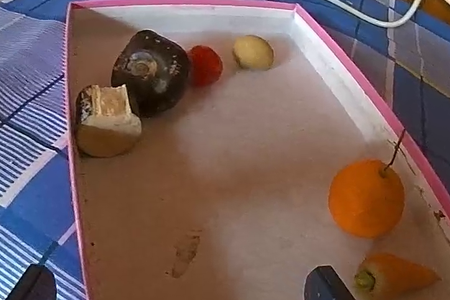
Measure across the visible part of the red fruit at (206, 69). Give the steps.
Actual span: about 2.6 cm
Edges: (203, 45), (208, 85)
Span in the image = sqrt((208 - 203)^2 + (85 - 45)^2) = 40 px
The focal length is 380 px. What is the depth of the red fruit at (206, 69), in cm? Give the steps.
Distance = focal length * actual span / span in the image = 380 * 2.6 / 40 = 24.7 cm
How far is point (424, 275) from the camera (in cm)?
16.0
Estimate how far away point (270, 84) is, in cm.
25.6
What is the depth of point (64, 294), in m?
0.151
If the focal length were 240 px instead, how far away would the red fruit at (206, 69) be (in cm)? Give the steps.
Distance = focal length * actual span / span in the image = 240 * 2.6 / 40 = 15.6 cm
